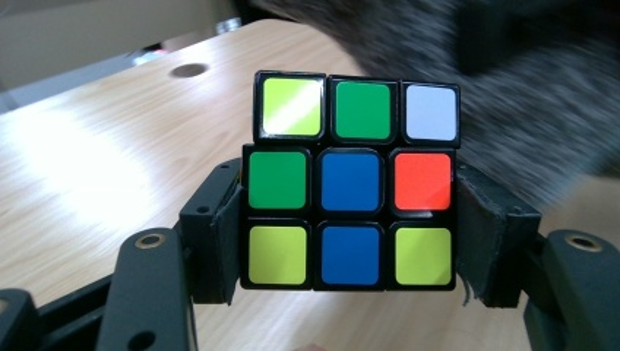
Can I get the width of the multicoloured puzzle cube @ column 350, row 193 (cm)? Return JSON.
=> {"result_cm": 6.0}
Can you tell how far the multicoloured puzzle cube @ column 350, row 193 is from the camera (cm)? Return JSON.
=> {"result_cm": 8.8}
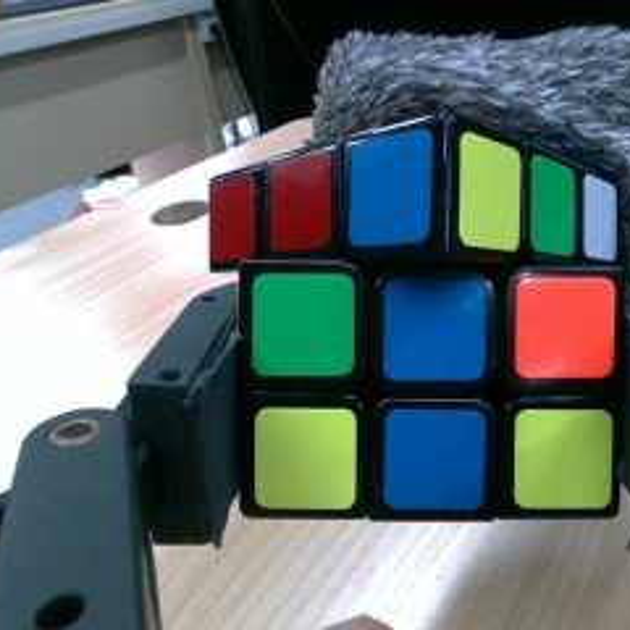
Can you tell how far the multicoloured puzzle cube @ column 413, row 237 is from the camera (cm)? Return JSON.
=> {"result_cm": 8.1}
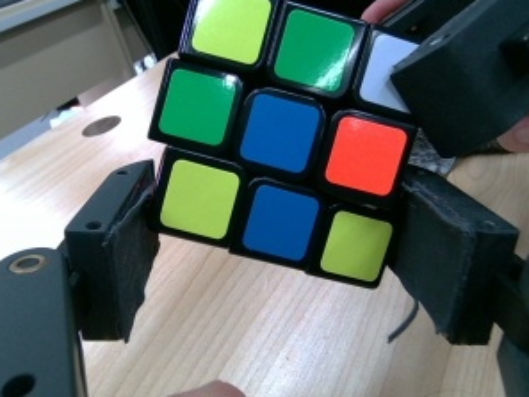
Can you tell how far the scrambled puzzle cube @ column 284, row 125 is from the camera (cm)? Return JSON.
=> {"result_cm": 8.2}
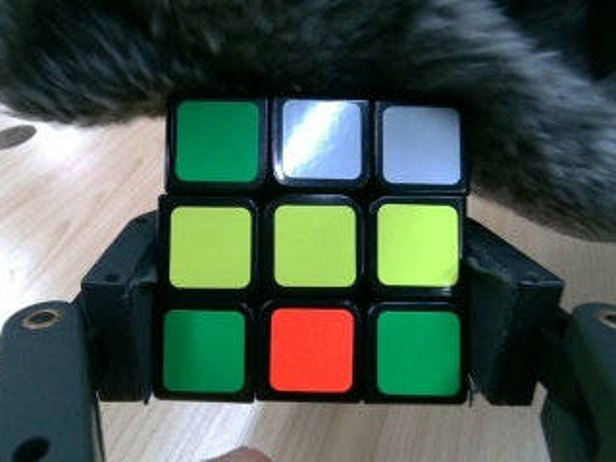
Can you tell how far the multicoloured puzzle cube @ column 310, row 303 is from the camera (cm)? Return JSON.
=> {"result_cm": 8.2}
